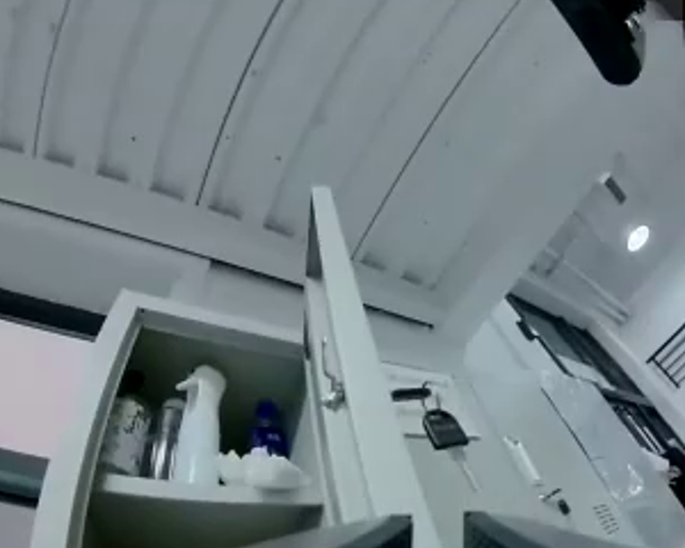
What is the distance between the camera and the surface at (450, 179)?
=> It's about 1.57 metres away.
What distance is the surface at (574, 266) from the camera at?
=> Its depth is about 4.73 metres.
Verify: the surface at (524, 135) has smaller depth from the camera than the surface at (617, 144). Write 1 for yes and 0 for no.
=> 0
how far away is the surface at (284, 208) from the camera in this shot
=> It's about 1.57 metres away.
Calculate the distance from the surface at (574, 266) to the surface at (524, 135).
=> Around 4.34 metres, point to point.
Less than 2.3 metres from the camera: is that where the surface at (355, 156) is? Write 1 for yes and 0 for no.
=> 1
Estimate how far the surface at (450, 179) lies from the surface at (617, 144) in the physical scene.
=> That's roughly 0.78 metres.
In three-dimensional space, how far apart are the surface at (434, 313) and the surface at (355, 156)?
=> Around 0.87 metres, point to point.
